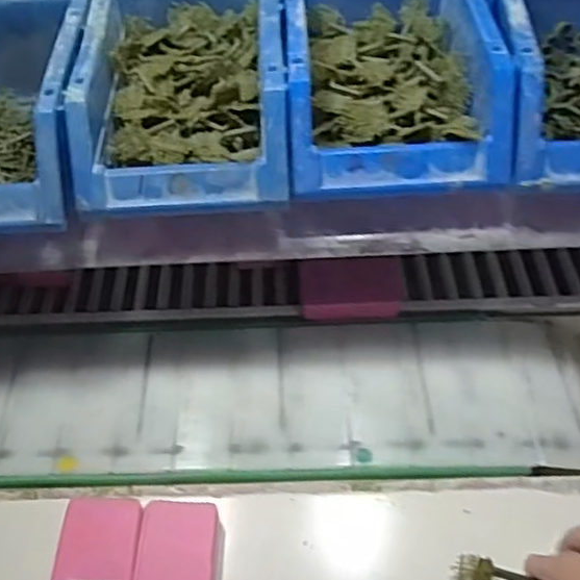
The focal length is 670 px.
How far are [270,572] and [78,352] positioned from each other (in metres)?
0.21

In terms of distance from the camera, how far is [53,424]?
43.6 centimetres

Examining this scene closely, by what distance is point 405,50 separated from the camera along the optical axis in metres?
0.45

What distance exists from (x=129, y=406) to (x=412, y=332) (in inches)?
8.11

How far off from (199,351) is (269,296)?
75 millimetres

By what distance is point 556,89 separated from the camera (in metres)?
0.45

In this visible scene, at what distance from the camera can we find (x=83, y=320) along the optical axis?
506mm

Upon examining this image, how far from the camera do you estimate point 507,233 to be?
1.338 ft

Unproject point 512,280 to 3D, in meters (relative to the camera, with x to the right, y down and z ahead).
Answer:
(0.168, -0.006, 0.518)

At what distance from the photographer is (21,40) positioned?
18.08 inches

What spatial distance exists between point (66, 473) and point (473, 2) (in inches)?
15.37

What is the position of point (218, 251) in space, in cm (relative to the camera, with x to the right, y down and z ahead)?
(-4.5, -2.3, 40.9)

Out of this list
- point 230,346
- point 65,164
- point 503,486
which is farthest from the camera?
point 230,346

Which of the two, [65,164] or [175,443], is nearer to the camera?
[65,164]

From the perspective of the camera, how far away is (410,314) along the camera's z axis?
0.49 metres

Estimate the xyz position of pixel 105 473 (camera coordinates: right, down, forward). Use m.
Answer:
(-0.117, 0.116, 0.411)

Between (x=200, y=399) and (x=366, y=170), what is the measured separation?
0.19 meters

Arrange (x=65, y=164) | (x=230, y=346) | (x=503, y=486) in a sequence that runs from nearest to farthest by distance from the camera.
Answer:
(x=65, y=164)
(x=503, y=486)
(x=230, y=346)

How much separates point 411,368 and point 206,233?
16.7cm

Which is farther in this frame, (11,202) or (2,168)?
(2,168)

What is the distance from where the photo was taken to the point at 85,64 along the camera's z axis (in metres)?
0.39

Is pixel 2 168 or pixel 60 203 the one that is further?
pixel 2 168

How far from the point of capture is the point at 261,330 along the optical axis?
49.0cm
